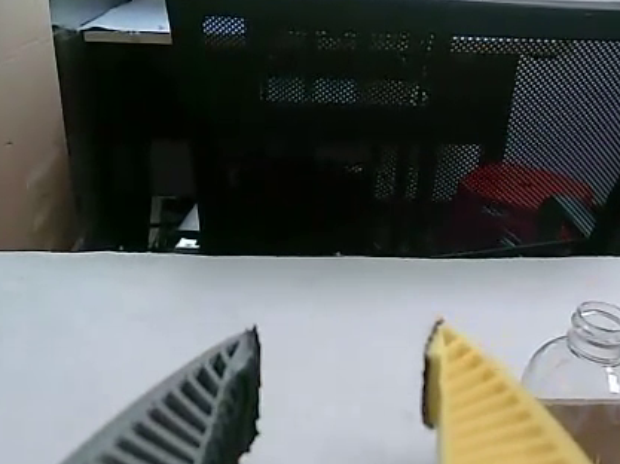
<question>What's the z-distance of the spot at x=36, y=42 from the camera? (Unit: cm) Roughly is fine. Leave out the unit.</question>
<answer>123</answer>
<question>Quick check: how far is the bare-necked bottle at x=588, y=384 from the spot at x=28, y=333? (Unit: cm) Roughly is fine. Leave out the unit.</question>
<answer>31</answer>
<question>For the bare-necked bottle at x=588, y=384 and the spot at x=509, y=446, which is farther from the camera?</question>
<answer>bare-necked bottle at x=588, y=384</answer>
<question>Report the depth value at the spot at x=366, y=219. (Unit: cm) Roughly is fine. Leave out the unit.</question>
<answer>66</answer>
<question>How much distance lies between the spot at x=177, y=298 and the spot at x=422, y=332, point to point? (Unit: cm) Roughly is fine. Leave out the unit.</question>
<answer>16</answer>
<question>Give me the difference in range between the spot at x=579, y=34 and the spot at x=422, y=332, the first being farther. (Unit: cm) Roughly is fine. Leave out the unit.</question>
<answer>8</answer>
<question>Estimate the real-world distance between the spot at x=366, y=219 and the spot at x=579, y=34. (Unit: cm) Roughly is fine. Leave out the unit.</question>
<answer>26</answer>
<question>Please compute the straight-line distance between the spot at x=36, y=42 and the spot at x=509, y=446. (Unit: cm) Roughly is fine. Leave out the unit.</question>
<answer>130</answer>
